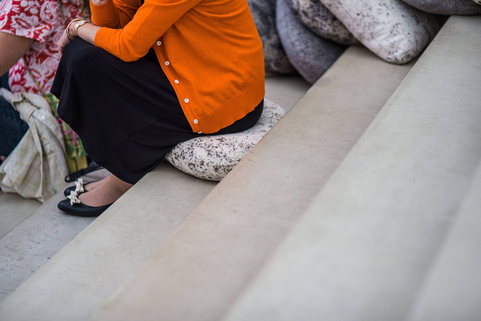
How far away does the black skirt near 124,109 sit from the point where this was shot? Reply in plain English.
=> Seen from the camera, the black skirt near 124,109 lies at a depth of 191.8 centimeters.
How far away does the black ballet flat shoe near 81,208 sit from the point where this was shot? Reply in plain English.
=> Seen from the camera, the black ballet flat shoe near 81,208 lies at a depth of 212.2 centimeters.
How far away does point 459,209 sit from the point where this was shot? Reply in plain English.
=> Seen from the camera, point 459,209 lies at a depth of 136.7 centimeters.
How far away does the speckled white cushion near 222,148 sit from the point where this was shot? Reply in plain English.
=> Seen from the camera, the speckled white cushion near 222,148 lies at a depth of 196.7 centimeters.
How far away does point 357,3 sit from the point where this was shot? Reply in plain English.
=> Seen from the camera, point 357,3 lies at a depth of 235.9 centimeters.
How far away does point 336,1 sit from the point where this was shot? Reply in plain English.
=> Seen from the camera, point 336,1 lies at a depth of 238.8 centimeters.
